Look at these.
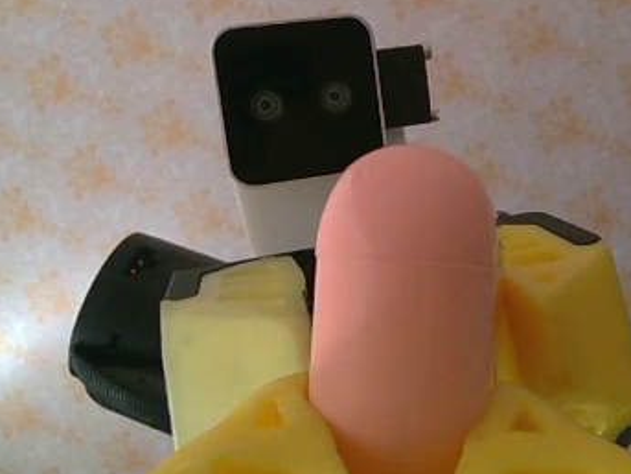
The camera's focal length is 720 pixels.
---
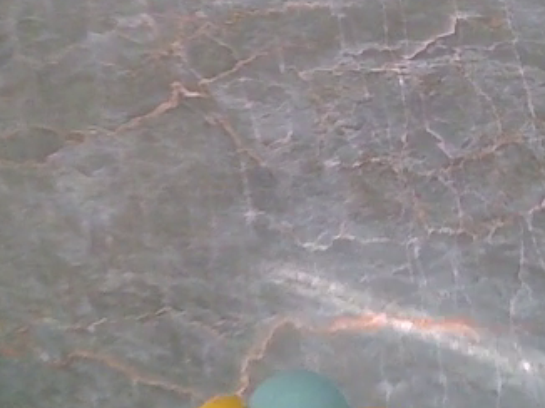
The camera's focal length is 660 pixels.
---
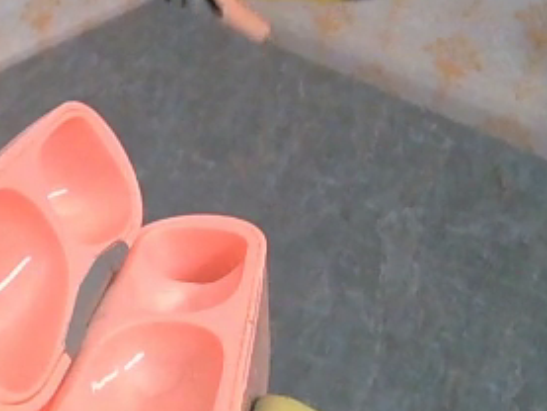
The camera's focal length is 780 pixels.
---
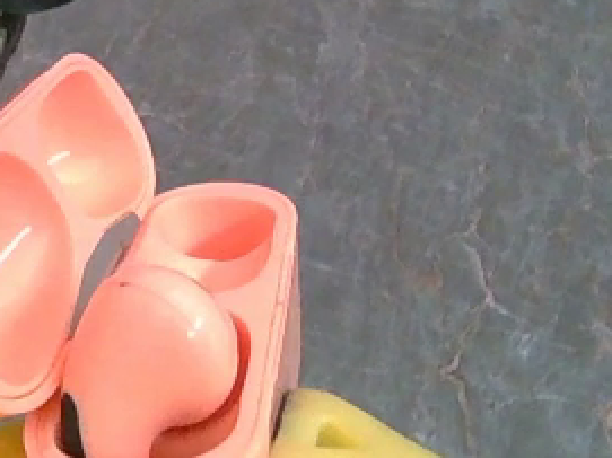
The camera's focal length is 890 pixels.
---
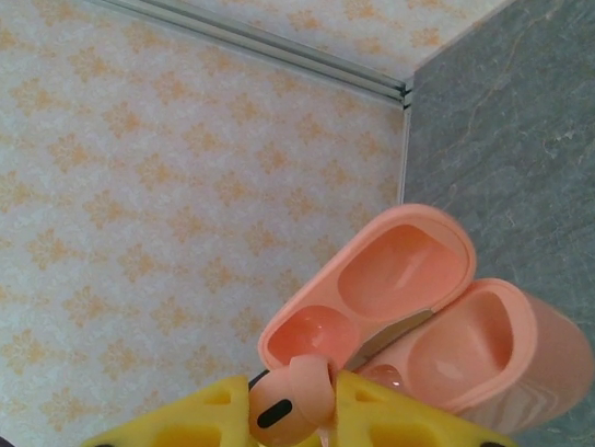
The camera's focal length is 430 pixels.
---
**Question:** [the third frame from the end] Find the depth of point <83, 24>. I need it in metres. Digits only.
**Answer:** 0.830

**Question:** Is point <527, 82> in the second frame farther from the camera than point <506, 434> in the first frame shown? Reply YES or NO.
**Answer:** YES

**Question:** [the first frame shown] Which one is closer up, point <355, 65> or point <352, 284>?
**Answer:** point <352, 284>

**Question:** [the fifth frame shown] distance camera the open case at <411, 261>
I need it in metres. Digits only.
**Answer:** 0.087

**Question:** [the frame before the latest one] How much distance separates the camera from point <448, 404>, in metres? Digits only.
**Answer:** 0.393

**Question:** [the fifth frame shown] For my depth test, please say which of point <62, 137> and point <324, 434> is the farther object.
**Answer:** point <62, 137>

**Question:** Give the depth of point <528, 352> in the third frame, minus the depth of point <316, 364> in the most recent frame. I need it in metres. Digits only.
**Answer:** 0.475

